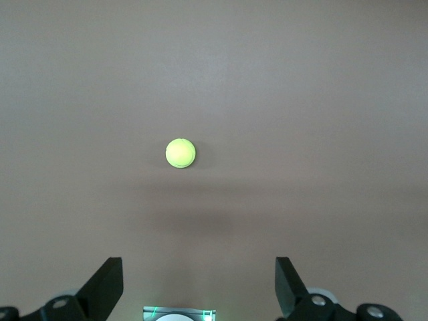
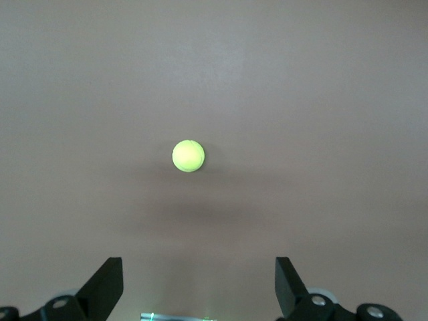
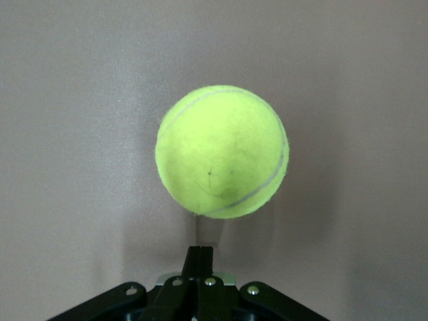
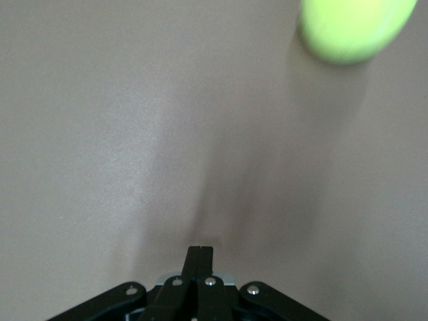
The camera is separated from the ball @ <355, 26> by 16 cm.
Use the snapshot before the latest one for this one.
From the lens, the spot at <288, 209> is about 17 cm away.
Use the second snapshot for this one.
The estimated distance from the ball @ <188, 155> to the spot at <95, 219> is 28 cm.
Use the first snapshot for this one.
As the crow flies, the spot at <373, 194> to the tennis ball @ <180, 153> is 48 cm.
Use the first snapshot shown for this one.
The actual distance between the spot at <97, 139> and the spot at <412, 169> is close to 76 cm.
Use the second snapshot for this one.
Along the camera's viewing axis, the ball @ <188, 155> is 52 cm out.
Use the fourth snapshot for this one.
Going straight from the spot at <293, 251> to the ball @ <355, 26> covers 15 cm.
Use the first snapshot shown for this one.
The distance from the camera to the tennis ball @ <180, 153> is 56 cm.
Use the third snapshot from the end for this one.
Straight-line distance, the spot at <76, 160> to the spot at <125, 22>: 31 cm.
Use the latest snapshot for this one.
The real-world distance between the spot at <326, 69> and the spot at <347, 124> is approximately 4 cm.
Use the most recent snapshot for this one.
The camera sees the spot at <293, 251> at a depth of 19 cm.
